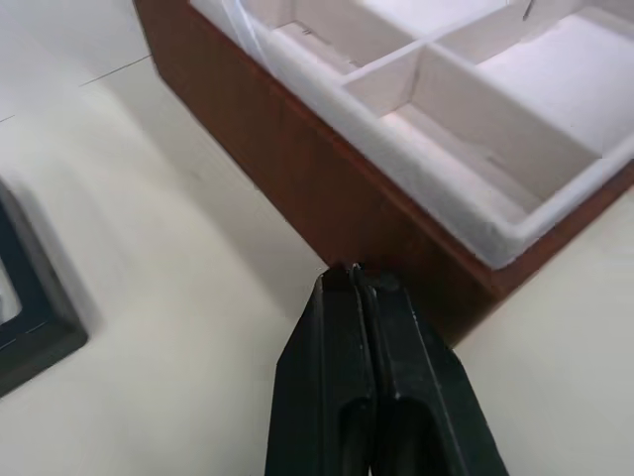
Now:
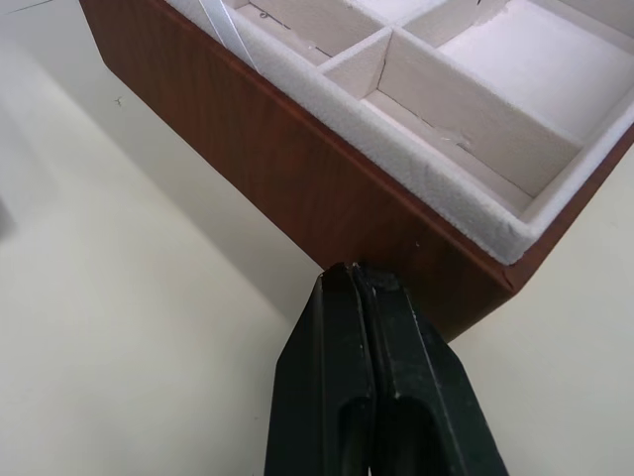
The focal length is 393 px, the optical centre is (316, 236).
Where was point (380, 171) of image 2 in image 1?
moved
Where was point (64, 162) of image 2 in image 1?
[161, 239]
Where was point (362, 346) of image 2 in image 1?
on the gripper
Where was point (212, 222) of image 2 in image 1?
hidden
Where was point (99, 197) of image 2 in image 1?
[199, 279]
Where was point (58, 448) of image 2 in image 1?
out of view
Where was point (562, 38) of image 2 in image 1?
out of view
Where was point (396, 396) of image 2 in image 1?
on the gripper
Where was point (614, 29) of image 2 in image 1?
out of view
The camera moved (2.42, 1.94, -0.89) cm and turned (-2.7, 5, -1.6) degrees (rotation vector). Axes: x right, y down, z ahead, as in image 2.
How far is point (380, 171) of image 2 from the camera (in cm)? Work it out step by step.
In image 1: it moved, so can't triangulate
Estimated depth: about 7.8 cm
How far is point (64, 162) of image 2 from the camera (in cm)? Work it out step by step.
In image 1: (161, 239)
Lens distortion: small
With the camera's turn undone = (161, 239) rotated by (2.7, -5, 1.6) degrees = (120, 215)
Disparity in x = 120 - 64 = 56 px
Pixels from centre = 120 - 316 = -196 px
Depth = (focal length * move right - pixels from centre * move ahead) / disparity = (393 * 2.42 - (-196) * (-0.89)) / 56 = (951.06 - 174.44) / 56 = 776.62 / 56 = 13.9 cm
